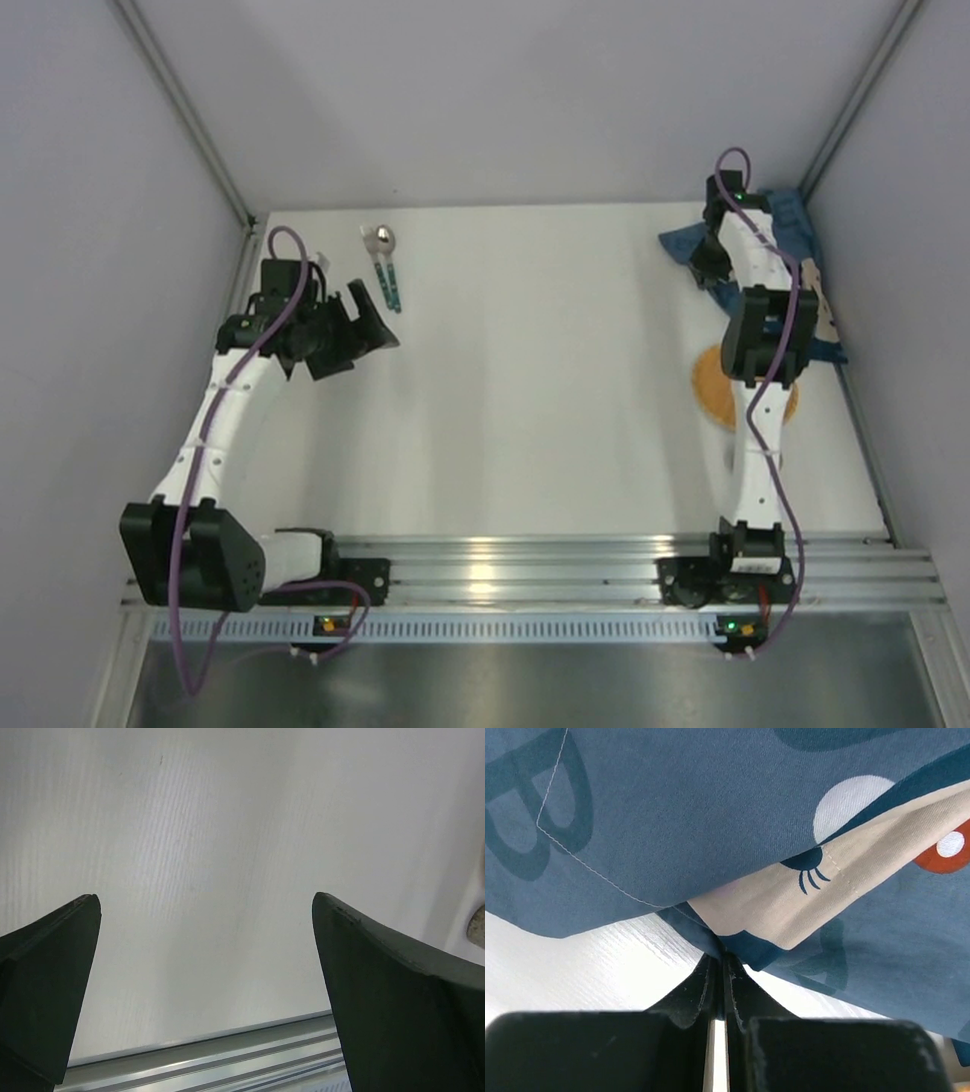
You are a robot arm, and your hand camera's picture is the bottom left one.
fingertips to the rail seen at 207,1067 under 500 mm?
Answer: Yes
